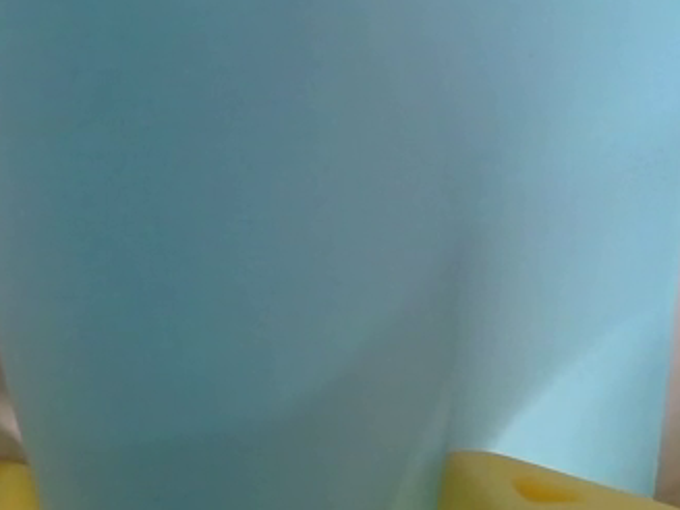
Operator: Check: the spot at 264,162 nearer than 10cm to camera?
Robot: Yes.
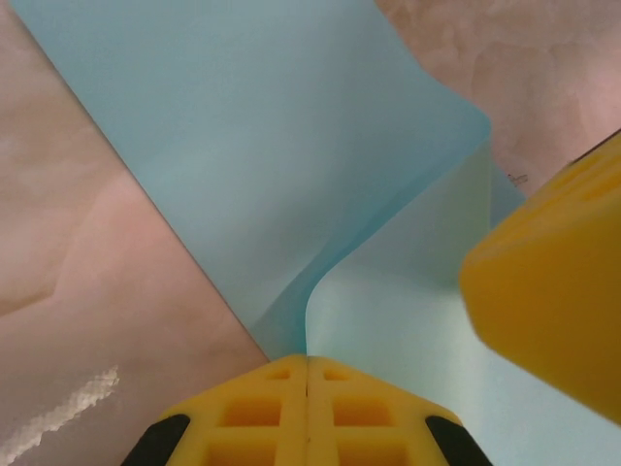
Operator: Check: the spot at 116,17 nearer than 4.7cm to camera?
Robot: No.
